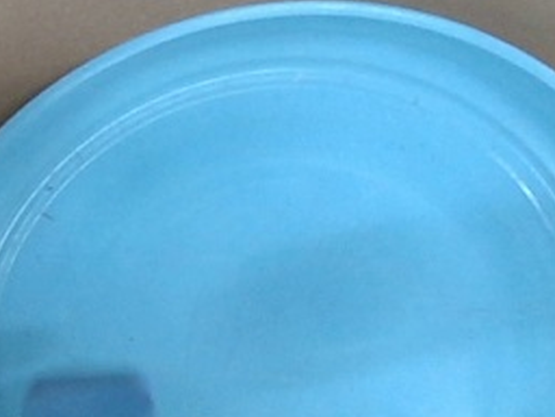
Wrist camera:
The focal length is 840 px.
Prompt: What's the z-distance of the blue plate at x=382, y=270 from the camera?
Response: 22.2 cm

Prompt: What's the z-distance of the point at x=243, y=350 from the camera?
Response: 22.1 cm

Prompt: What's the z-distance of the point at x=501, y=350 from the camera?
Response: 23.1 cm

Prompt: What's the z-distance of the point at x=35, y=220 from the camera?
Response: 19.9 cm

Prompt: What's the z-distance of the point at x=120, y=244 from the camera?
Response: 20.8 cm

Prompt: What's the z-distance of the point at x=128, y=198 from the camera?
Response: 20.4 cm

